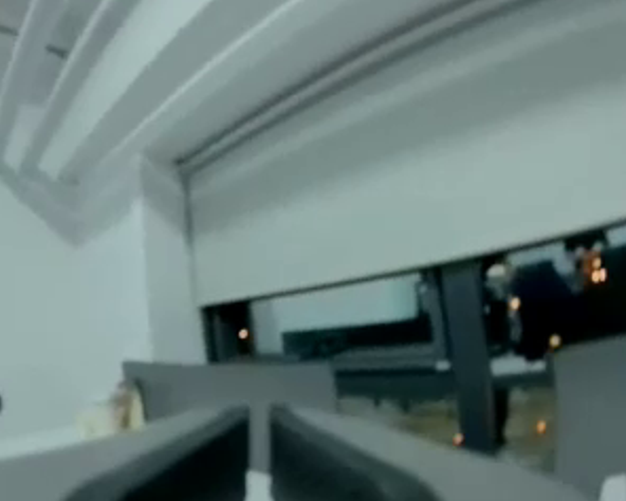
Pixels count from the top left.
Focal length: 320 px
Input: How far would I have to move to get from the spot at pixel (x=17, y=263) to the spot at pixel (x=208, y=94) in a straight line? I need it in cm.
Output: 133.7 centimeters.
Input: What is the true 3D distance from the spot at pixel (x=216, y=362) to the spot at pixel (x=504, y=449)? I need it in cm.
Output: 94.9 centimeters.
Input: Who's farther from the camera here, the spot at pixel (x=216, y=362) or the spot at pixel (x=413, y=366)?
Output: The spot at pixel (x=216, y=362).
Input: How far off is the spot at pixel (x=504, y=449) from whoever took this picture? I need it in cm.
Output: 66.1 centimeters.
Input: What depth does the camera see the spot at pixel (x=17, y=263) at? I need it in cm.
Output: 121.2 centimeters.
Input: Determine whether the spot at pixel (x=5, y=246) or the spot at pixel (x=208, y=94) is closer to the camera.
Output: The spot at pixel (x=208, y=94).
